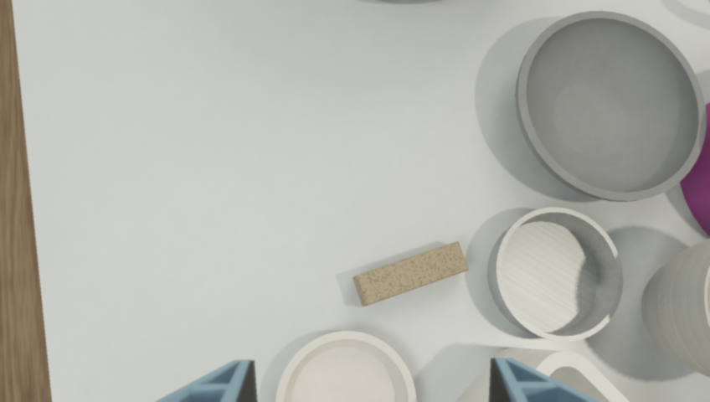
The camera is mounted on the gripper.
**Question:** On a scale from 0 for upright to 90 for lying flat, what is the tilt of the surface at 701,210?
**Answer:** approximately 0 degrees

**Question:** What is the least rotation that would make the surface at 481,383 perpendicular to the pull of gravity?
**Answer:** approximately 90 degrees

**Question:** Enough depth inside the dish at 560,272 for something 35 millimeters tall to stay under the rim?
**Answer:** no

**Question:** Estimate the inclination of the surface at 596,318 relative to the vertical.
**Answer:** approximately 6 degrees

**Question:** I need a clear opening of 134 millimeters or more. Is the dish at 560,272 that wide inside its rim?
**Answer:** no

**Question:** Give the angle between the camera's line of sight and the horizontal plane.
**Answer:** approximately 76 degrees

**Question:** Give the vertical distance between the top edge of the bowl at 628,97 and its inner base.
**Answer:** approximately 26 millimeters

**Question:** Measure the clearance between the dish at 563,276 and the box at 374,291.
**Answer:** approximately 13 millimeters

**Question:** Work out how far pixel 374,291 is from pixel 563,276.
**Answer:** approximately 110 millimeters

